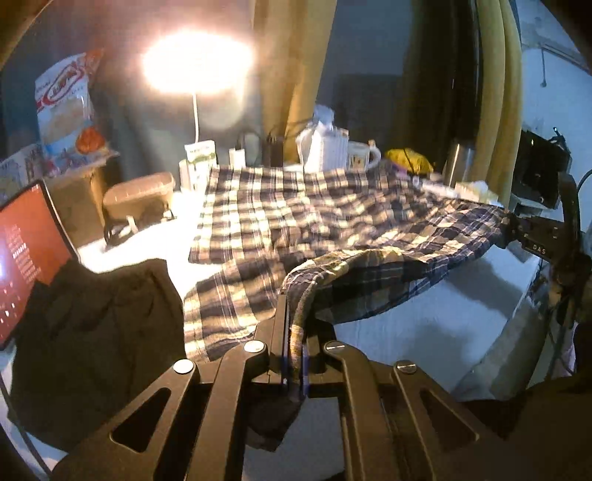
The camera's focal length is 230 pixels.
I want to know how far the point at [300, 363] is from the lit lamp at [196, 63].
About 19.2 inches.
At which pixel can you see a white-covered table, and how far away, in inches?
[426, 326], 8.9 inches
How far does the camera sit from the point at [272, 391]?
About 2.6 inches.
